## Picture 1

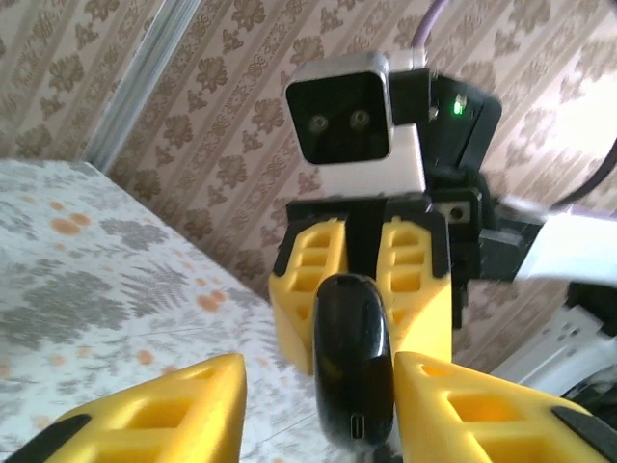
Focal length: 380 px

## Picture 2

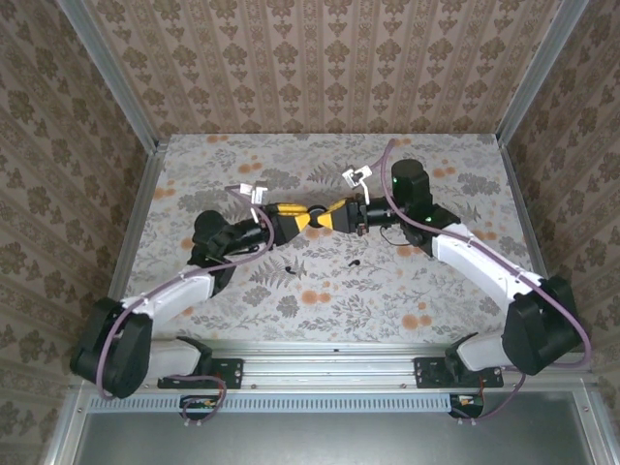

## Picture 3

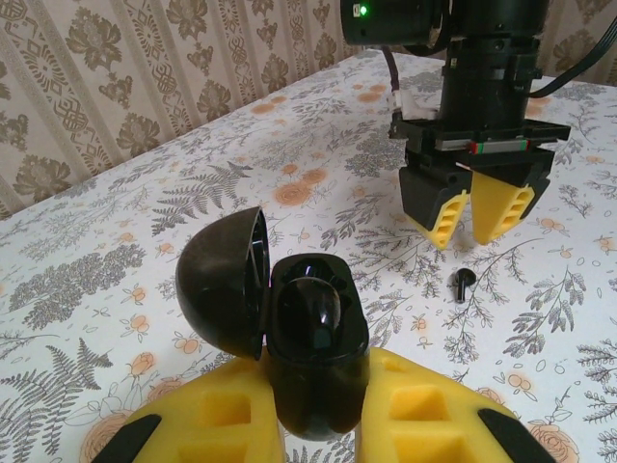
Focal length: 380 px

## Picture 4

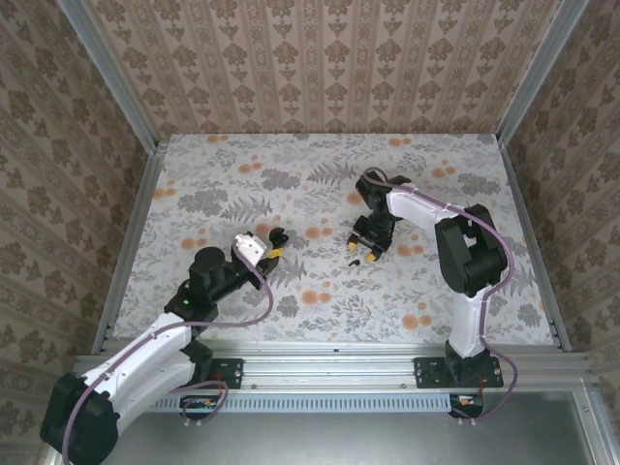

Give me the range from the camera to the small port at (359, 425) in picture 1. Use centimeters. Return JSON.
{"result_cm": 8.9}
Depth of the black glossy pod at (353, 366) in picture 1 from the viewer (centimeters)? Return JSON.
{"result_cm": 8.7}
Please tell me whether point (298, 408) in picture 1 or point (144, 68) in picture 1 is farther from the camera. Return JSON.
{"result": "point (144, 68) in picture 1"}
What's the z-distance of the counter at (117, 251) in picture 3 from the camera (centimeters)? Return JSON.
{"result_cm": 40.4}
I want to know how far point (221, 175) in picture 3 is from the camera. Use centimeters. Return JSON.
{"result_cm": 49.7}
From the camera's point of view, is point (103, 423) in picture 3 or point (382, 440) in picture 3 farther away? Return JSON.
{"result": "point (103, 423) in picture 3"}
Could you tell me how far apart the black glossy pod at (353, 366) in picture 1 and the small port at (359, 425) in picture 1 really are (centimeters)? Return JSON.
{"result_cm": 1.6}
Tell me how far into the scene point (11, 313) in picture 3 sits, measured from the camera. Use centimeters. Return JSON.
{"result_cm": 35.4}
